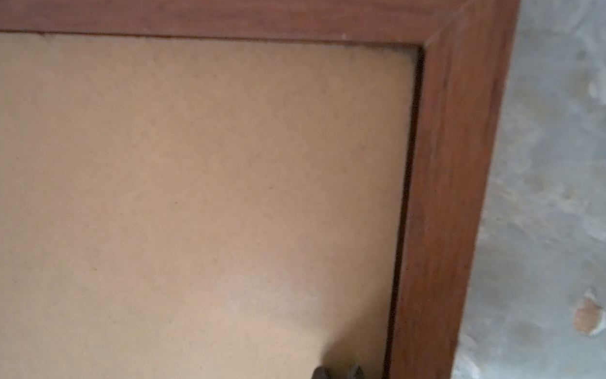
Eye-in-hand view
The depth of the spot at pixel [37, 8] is 0.096 meters.
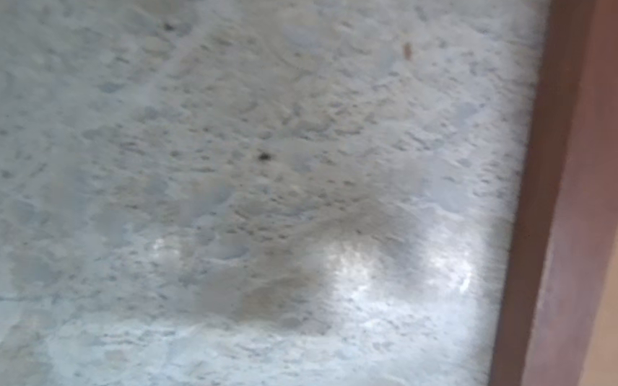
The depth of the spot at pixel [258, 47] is 0.088 meters.
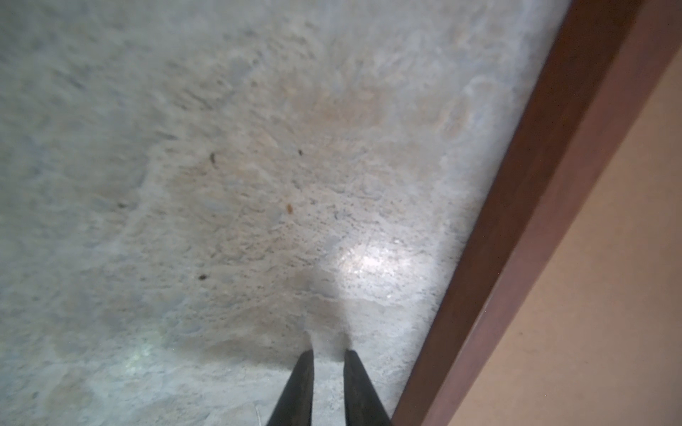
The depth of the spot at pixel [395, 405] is 0.121 meters.
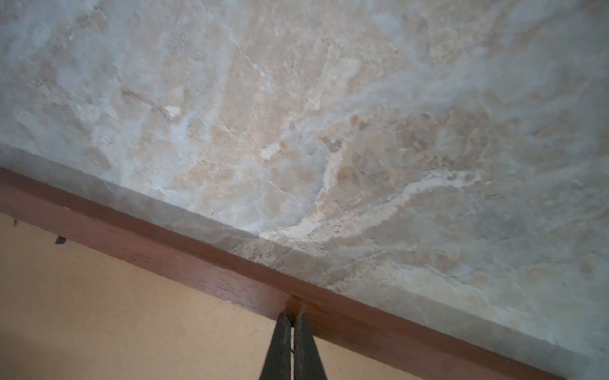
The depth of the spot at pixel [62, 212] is 0.104 meters.
